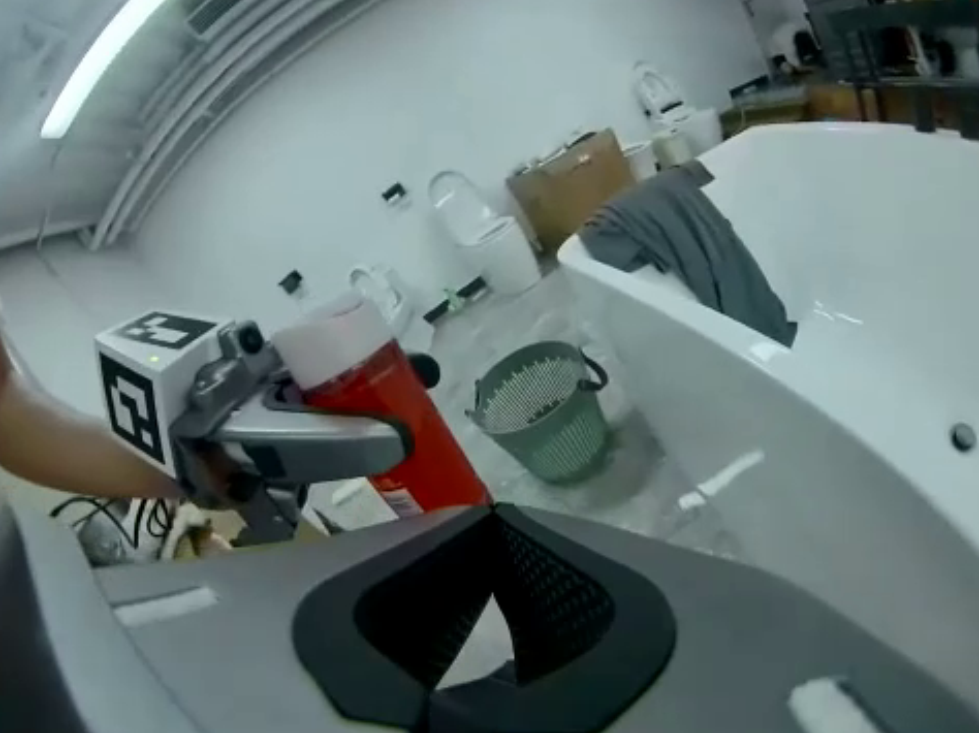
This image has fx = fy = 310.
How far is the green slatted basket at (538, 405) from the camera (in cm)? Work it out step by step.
Actual size: about 42.3 cm
Edges: (498, 361), (606, 454)
Size in pixels = sqrt((606 - 498)^2 + (454 - 361)^2) = 143 px
Distance = focal length * actual size / size in pixels = 310 * 42.3 / 143 = 91.7 cm
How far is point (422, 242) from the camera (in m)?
2.41
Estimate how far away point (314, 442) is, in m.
0.12
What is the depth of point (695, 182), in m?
0.62
